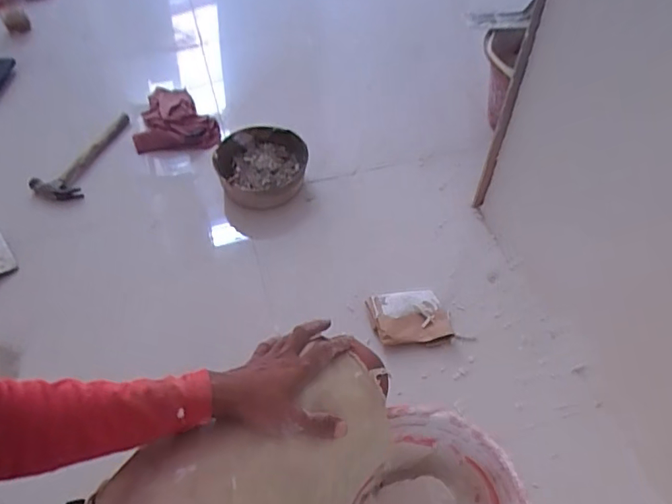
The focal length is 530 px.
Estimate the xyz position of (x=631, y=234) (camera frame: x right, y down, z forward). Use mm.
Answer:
(514, -30, 915)

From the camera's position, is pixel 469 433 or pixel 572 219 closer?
pixel 469 433

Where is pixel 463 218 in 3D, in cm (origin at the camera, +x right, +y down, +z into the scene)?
(26.1, -6.8, 107.5)

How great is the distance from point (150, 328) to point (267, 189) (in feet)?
2.50

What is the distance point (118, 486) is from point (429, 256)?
2.500 ft

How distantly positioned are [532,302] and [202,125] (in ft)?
2.62

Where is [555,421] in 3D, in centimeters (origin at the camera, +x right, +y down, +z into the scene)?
(33.3, 25.8, 79.8)

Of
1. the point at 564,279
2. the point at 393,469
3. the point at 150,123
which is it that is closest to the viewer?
the point at 393,469

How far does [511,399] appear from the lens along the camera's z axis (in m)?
0.82

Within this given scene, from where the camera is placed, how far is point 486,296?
3.107ft

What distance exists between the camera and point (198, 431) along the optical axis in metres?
0.52

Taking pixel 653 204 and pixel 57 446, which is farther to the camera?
pixel 653 204

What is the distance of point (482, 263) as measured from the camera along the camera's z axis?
102.0 cm

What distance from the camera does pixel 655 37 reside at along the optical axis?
2.863ft

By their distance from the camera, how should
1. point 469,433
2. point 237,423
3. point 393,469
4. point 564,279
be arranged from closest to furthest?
1. point 237,423
2. point 469,433
3. point 393,469
4. point 564,279

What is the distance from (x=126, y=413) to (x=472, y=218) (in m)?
0.78

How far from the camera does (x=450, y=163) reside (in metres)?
1.14

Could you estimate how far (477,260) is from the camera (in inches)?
40.62

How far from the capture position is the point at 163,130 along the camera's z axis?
1.18 m

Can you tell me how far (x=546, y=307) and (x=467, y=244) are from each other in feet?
0.69

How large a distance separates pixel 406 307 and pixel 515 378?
0.683 ft

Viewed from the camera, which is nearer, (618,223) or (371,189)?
(618,223)

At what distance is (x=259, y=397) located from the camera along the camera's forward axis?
0.50 metres
